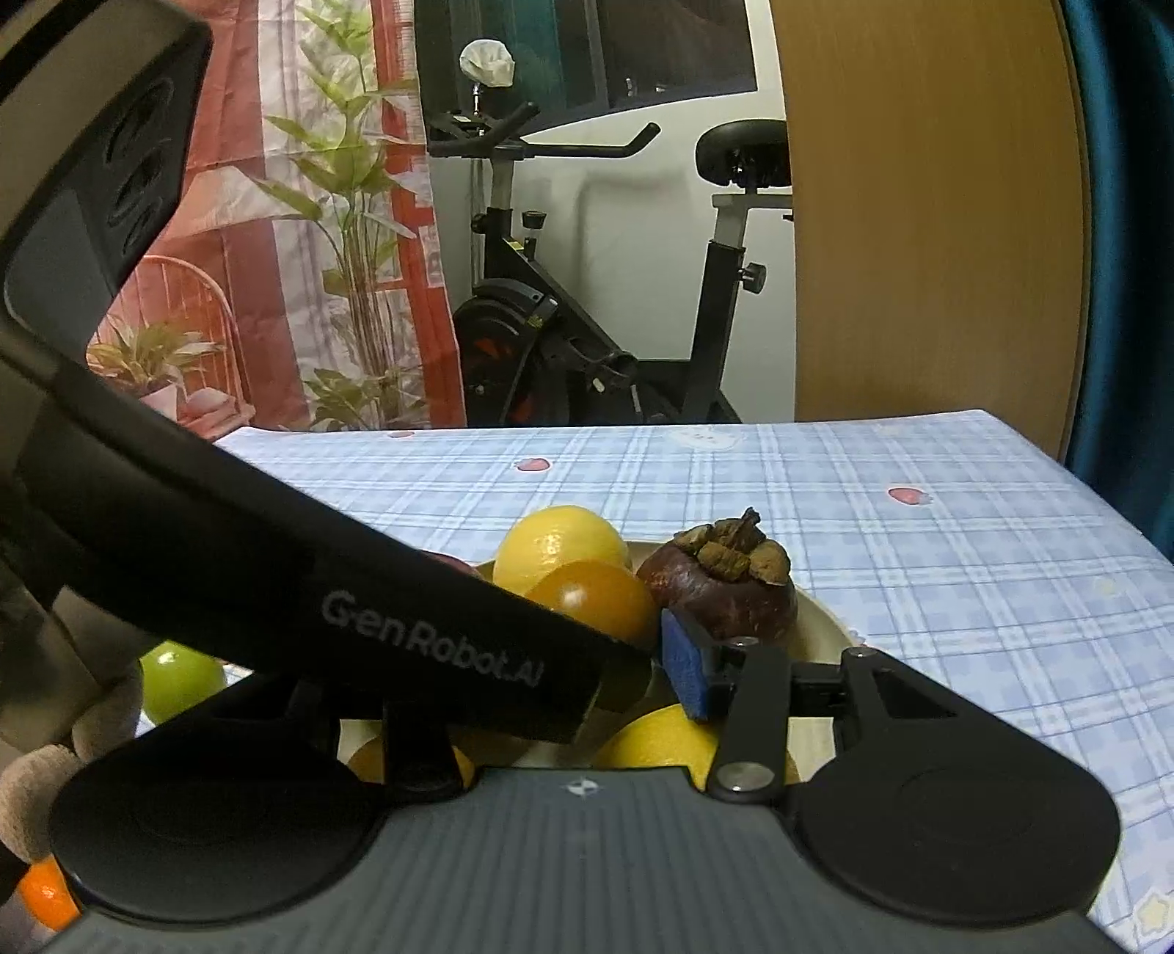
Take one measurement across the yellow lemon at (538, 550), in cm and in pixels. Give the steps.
Actual span ≈ 4.8 cm
Opposite edges: (495, 562), (614, 530)
Apparent span = √((614 − 495)² + (562 − 530)²) = 123 px
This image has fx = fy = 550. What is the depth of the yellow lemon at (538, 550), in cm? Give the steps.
Distance = focal length × actual span / apparent span = 550 × 4.8 / 123 = 21.5 cm
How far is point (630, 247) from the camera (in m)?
1.273
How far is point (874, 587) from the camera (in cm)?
23.1
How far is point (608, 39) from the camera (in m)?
1.146
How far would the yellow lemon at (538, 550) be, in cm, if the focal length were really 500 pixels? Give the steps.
Distance = focal length × actual span / apparent span = 500 × 4.8 / 123 = 19.5 cm
